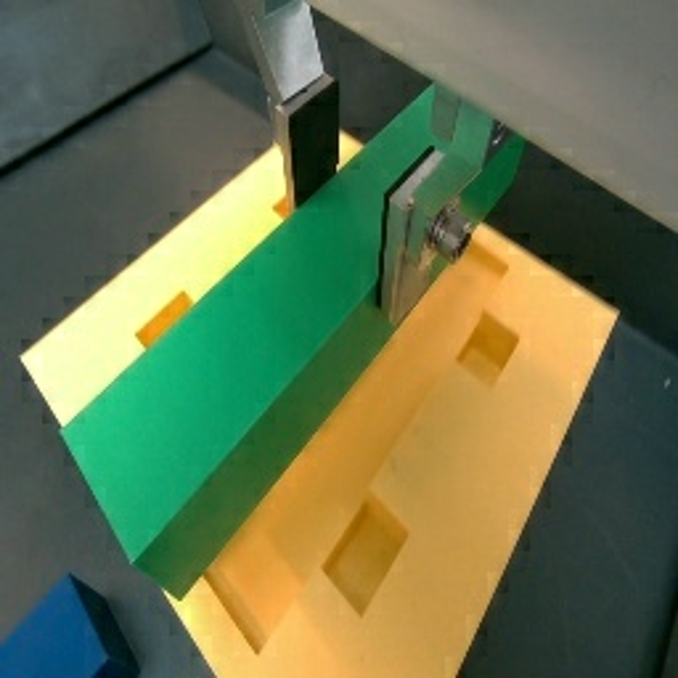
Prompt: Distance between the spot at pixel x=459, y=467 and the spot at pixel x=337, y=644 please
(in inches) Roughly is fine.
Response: 3

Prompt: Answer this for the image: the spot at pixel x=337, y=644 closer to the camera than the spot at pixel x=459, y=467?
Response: Yes.

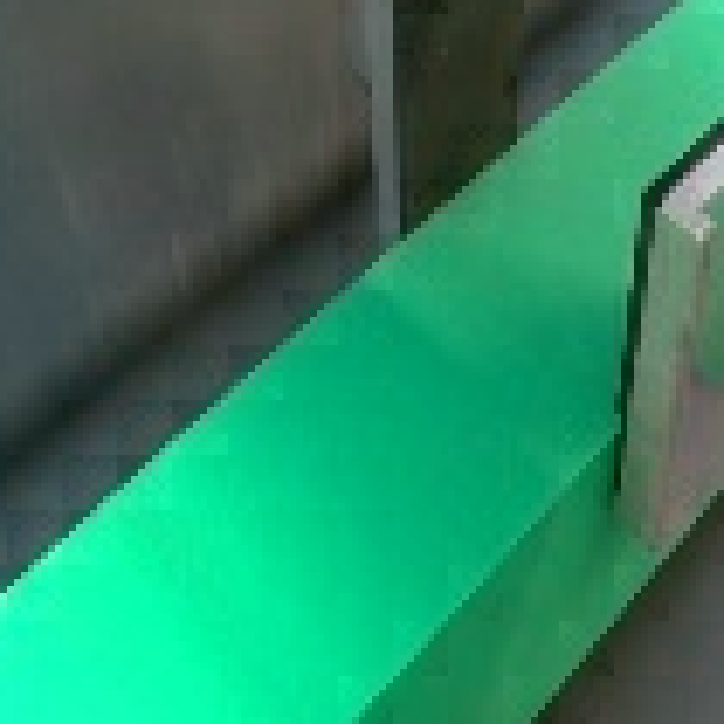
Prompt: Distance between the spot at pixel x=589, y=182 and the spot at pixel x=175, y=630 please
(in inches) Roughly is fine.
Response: 3

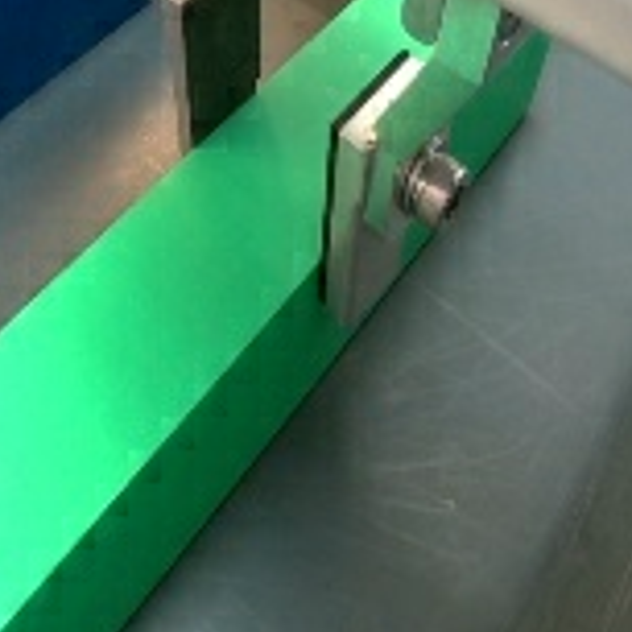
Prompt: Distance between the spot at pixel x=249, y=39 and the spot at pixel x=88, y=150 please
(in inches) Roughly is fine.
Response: 3

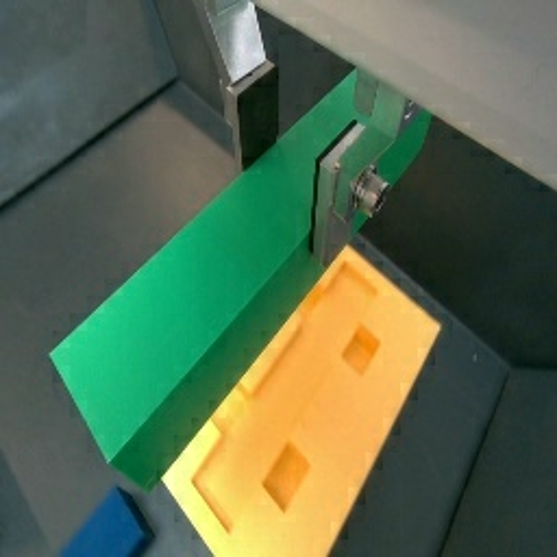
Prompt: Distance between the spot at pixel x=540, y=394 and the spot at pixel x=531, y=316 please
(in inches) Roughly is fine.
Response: 2

